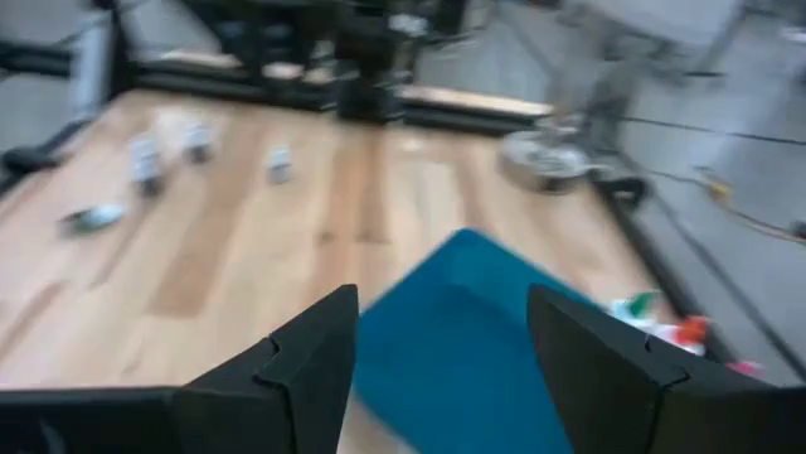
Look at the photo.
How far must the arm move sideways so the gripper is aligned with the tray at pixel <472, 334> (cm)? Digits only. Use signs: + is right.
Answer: 5.4
